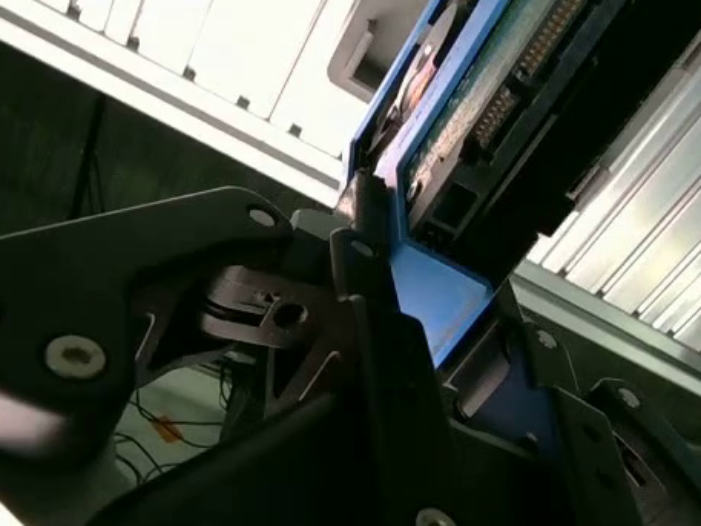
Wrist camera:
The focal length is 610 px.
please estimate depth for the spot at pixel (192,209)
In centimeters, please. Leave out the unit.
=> 10
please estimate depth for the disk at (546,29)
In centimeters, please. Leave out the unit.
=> 11
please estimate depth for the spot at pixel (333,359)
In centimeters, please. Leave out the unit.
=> 9
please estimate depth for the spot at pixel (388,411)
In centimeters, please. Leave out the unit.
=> 8
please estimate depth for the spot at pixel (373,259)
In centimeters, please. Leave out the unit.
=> 11
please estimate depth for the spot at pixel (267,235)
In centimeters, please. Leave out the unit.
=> 11
